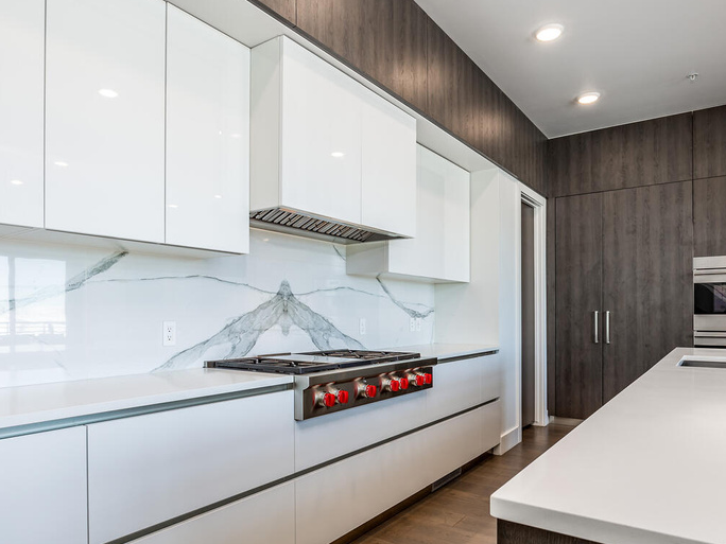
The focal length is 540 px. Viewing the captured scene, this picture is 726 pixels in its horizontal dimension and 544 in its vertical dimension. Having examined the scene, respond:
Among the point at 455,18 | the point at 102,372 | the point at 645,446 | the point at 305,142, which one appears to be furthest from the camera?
the point at 455,18

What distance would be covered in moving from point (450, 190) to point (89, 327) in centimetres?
285

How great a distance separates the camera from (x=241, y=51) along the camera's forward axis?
89.0 inches

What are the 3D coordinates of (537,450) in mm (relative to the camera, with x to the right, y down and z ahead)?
(1345, 1388, 4217)

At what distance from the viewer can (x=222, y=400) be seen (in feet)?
5.76

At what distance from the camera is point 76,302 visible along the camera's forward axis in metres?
1.88

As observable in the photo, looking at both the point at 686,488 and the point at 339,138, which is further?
the point at 339,138

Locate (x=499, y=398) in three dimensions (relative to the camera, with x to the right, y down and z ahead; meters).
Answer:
(1.03, 0.97, 4.14)

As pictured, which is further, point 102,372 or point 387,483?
point 387,483

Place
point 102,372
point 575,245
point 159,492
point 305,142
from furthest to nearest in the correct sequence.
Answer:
point 575,245 > point 305,142 > point 102,372 > point 159,492

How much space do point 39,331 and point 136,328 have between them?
365 mm

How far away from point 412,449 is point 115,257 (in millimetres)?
1779

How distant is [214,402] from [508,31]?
114 inches

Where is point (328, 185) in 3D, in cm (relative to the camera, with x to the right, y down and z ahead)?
(-16, -39, 249)

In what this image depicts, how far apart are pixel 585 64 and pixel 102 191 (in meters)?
3.41

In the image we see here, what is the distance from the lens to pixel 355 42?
8.35 feet

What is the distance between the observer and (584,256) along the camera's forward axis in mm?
5205

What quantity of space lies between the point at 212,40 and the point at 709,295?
4.37 meters

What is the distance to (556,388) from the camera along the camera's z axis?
5.23 m

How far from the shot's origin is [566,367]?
205 inches

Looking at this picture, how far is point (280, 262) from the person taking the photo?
2815 mm

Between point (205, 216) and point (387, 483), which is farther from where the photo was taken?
point (387, 483)

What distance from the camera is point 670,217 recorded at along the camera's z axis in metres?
4.84
